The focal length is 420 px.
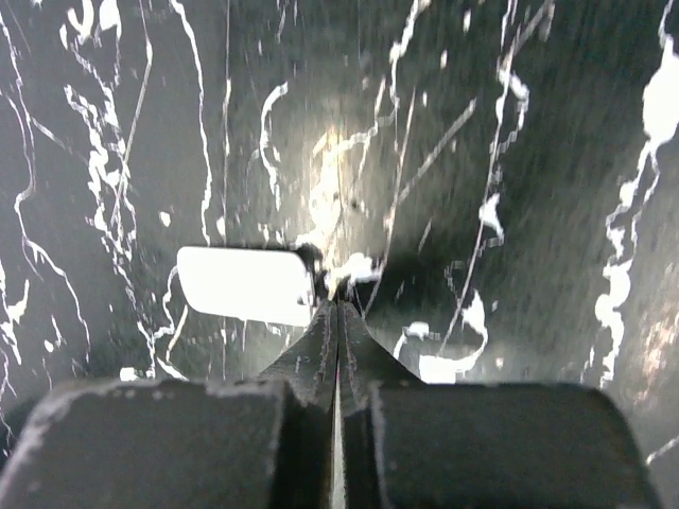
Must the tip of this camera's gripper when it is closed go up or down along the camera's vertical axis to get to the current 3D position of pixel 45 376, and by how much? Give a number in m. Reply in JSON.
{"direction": "down", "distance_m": 0.049}

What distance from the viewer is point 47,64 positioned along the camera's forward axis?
16.1 cm

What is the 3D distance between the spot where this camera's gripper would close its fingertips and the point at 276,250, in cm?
3.2

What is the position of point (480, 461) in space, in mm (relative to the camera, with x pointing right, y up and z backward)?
(10, -15, -31)

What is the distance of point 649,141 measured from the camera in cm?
10.4

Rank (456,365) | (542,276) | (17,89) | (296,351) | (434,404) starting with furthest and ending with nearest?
(17,89) > (456,365) > (542,276) > (296,351) > (434,404)

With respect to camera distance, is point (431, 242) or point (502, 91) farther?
point (431, 242)

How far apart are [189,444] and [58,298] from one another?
0.727 feet

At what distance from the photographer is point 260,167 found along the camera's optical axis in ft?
0.473

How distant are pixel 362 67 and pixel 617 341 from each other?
4.40 inches

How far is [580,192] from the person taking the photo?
113mm

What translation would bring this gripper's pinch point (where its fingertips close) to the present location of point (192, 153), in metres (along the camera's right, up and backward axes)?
(-0.054, 0.058, -0.003)

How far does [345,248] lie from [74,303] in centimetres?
15.1

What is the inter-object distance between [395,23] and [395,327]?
0.096 metres

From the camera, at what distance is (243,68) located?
5.28 inches

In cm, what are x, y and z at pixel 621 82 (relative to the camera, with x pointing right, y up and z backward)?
(6.9, 4.4, -10.2)

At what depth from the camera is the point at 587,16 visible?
3.93 inches

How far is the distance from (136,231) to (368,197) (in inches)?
4.09

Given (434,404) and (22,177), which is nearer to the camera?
(434,404)

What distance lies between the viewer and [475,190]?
123 millimetres

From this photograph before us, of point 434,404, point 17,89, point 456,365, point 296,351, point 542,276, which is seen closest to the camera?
point 434,404

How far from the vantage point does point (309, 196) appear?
14.2cm

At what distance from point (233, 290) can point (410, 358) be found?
0.074 metres

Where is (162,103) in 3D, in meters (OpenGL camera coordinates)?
(-0.065, 0.056, -0.149)

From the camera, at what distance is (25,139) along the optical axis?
17.8 cm

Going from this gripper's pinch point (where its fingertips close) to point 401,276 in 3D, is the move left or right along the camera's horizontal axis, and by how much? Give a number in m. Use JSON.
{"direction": "right", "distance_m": 0.021}
